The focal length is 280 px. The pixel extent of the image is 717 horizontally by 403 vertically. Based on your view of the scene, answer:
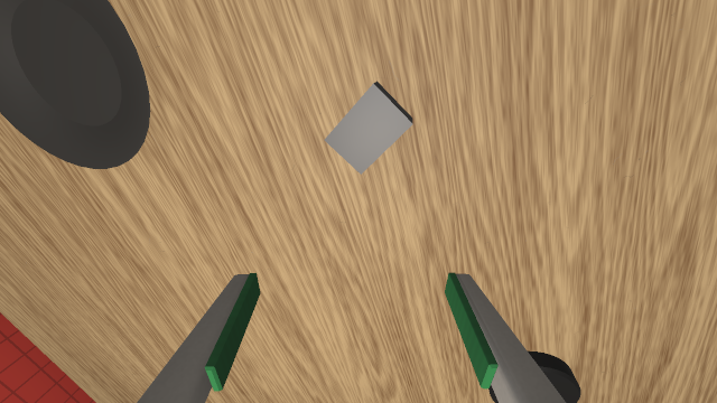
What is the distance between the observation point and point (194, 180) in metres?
0.279

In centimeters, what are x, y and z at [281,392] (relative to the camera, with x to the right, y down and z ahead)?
(-11.7, 29.1, 42.7)

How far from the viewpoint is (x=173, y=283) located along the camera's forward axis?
0.356 meters

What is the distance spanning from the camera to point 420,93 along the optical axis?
0.682ft

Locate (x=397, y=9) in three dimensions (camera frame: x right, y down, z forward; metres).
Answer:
(0.026, -0.129, 0.188)

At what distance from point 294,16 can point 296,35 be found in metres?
0.012

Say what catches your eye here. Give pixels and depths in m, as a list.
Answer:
- block (369,128): 0.204 m
- plate (73,81): 0.248 m

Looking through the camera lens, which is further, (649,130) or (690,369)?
(690,369)

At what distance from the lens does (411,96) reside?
21.0 cm

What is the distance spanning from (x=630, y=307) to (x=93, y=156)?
1.718ft

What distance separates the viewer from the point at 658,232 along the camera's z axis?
22.4 cm

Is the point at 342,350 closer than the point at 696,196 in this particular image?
No

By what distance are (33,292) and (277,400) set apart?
402mm

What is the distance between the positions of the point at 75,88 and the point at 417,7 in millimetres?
301

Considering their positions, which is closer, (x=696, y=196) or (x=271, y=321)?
(x=696, y=196)

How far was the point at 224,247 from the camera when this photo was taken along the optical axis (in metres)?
0.312

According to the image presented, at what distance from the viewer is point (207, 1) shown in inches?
8.07

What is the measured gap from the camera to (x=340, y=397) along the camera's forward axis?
40.7 centimetres
